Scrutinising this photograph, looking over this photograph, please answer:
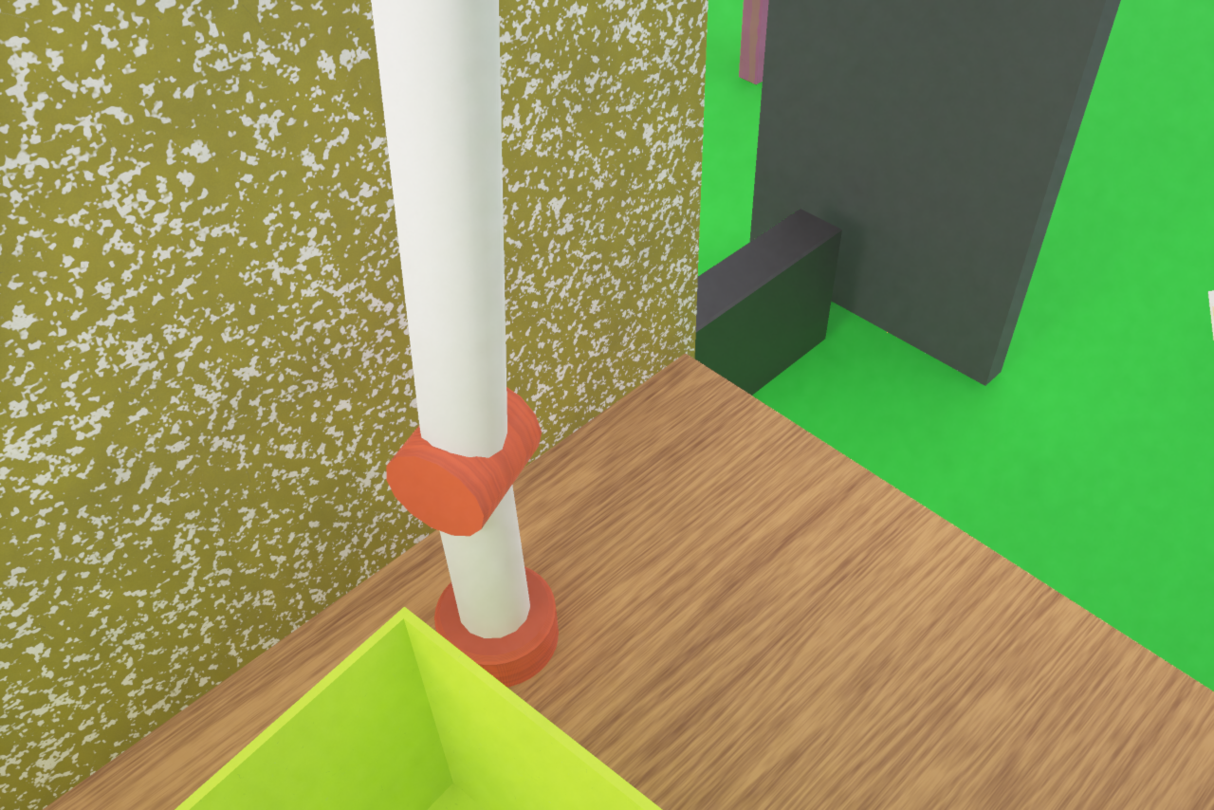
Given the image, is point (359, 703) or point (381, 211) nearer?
point (359, 703)

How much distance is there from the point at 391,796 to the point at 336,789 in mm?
53

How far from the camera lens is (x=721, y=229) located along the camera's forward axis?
2.242 m

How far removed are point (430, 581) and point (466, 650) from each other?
9.0 cm

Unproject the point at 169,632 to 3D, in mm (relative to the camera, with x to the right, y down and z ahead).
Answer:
(-249, 129, 598)

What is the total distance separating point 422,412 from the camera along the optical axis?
0.500 m

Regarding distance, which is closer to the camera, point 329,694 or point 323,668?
point 329,694

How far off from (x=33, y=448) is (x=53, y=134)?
0.148 meters

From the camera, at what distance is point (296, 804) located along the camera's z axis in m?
0.480

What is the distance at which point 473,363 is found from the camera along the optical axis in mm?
467

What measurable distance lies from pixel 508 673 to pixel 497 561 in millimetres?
91

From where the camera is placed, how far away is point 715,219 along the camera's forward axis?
2267 millimetres

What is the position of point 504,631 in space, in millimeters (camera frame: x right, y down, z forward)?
(-61, 134, 625)

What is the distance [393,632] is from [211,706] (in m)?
0.232

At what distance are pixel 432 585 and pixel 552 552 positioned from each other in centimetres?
8.3

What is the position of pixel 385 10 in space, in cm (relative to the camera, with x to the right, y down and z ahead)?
(-7.3, -13.1, 34.8)

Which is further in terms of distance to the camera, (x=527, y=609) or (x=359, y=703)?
(x=527, y=609)

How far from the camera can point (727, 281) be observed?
170.9 centimetres

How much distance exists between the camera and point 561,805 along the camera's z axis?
48.4 centimetres

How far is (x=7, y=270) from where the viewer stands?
0.429m

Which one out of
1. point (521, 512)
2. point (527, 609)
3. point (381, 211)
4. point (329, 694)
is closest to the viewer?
point (329, 694)

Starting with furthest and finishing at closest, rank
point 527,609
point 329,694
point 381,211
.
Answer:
1. point 527,609
2. point 381,211
3. point 329,694

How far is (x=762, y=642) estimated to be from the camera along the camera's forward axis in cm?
66.0
